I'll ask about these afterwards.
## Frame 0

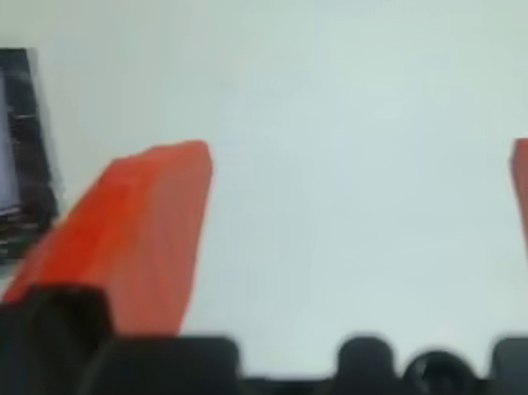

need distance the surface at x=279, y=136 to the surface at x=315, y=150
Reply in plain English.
distance from the surface at x=279, y=136 to the surface at x=315, y=150 is roughly 1 inch

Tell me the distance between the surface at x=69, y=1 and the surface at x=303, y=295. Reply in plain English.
The 3D distance between the surface at x=69, y=1 and the surface at x=303, y=295 comes to 9 inches.

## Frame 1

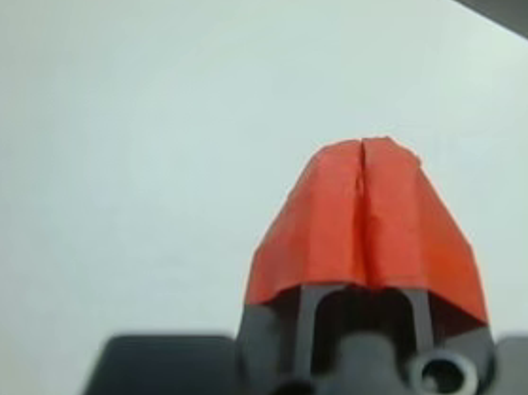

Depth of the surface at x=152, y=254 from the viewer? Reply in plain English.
The surface at x=152, y=254 appears at a camera distance of 12 inches.

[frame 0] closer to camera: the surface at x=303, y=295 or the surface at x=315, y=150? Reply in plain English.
Weighing the surface at x=303, y=295 against the surface at x=315, y=150 for camera distance, the nearer is the surface at x=303, y=295.

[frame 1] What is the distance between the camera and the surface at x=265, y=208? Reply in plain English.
Seen from the camera, the surface at x=265, y=208 lies at a depth of 14 inches.

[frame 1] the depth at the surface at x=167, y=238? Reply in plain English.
From the lens, the surface at x=167, y=238 is about 13 inches away.

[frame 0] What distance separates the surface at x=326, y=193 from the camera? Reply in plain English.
The distance between the camera and the surface at x=326, y=193 comes out to 12 inches.

